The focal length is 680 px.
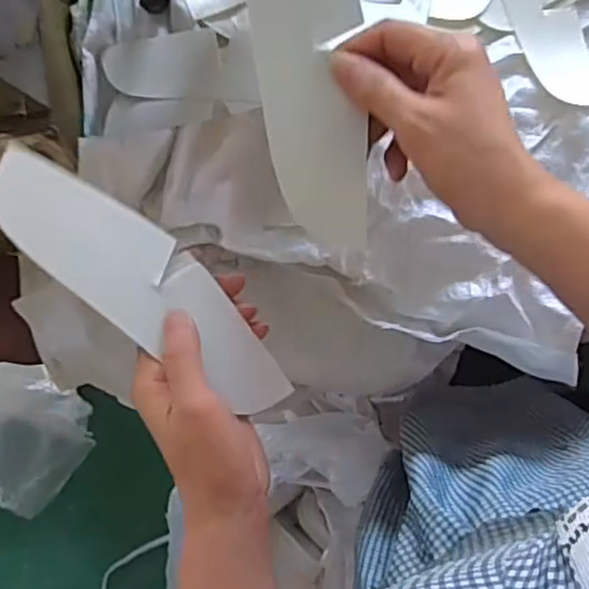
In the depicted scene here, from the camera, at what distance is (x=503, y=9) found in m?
0.609

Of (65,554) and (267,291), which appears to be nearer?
(267,291)

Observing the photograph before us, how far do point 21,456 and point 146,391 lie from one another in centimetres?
101.4

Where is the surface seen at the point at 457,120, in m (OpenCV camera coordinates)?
(0.080, -0.082, 0.340)

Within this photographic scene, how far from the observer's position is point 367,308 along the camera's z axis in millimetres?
609

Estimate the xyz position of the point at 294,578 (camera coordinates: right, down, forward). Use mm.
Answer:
(0, 527, 1205)

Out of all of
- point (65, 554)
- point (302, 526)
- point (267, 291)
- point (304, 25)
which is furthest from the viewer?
point (65, 554)

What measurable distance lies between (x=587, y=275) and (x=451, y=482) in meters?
0.262

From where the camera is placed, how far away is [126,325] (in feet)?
1.269

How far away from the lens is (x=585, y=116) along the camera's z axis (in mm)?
597

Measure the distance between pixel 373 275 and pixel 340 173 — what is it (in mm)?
201

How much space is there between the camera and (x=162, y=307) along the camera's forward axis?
39.2 cm

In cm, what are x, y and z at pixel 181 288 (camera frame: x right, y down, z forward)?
(-6.2, -0.1, 39.7)

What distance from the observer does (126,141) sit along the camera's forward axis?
545 millimetres

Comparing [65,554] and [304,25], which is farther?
[65,554]

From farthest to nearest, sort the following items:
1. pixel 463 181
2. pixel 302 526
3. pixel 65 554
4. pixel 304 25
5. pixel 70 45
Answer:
pixel 65 554
pixel 302 526
pixel 70 45
pixel 304 25
pixel 463 181

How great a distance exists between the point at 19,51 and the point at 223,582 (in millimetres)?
376

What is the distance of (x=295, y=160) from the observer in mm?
393

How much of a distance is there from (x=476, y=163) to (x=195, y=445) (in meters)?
0.204

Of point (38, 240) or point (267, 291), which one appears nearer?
point (38, 240)

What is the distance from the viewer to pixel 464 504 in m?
0.498

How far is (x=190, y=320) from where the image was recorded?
38.7 centimetres

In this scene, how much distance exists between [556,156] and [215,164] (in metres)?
0.285
